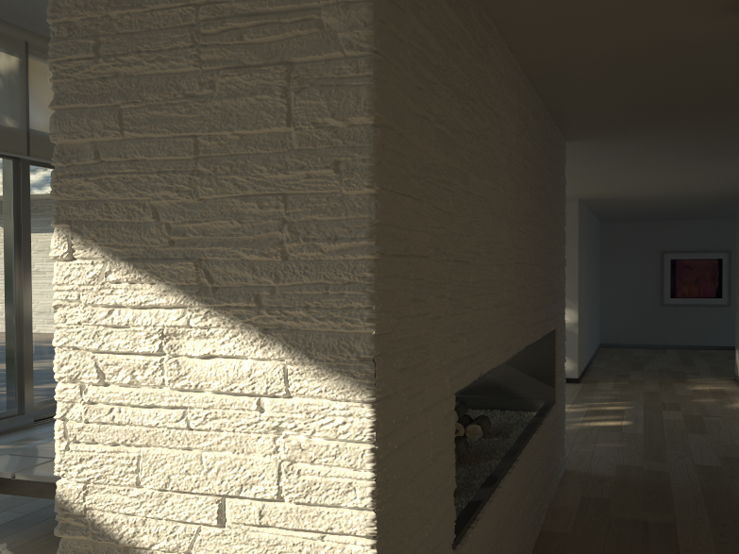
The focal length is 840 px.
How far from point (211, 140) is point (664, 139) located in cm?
399

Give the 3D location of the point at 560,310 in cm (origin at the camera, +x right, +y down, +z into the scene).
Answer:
(105, 19, 465)

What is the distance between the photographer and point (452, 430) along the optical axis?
2.06 m

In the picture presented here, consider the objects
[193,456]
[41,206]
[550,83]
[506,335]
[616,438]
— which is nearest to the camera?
[193,456]

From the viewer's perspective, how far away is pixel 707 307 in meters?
12.7

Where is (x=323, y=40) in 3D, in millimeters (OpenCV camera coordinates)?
(-83, -424, 1507)

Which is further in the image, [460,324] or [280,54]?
[460,324]

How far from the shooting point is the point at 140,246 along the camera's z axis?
5.34ft

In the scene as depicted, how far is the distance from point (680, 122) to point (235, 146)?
136 inches

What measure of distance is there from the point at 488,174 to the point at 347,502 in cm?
131

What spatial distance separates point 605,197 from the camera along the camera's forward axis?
887 centimetres

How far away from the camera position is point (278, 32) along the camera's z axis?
60.1 inches

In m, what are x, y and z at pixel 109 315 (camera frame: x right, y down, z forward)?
(-0.52, 0.08, 1.65)

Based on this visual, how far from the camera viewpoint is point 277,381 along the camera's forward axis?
153 cm

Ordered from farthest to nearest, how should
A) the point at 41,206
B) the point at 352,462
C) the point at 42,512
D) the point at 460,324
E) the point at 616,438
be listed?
the point at 41,206 → the point at 616,438 → the point at 42,512 → the point at 460,324 → the point at 352,462

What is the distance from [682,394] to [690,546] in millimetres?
4796

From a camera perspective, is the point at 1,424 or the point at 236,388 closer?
the point at 236,388

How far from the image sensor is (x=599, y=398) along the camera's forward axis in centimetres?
783

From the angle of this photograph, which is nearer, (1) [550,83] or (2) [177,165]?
(2) [177,165]

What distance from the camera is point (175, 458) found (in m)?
1.61

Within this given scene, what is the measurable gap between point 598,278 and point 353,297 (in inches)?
466

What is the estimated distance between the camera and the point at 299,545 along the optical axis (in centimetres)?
152

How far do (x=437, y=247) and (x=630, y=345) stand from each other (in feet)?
38.8
